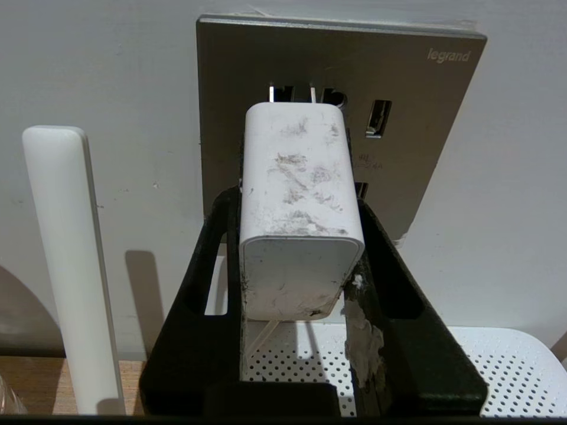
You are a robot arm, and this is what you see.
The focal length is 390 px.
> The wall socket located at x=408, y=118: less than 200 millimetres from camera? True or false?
True.
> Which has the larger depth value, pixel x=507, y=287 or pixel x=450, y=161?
Pixel x=507, y=287.
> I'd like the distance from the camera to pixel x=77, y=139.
84 millimetres.
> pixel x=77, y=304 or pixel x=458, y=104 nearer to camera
Pixel x=77, y=304.
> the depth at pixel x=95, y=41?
117 millimetres.
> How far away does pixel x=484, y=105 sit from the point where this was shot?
138 millimetres.
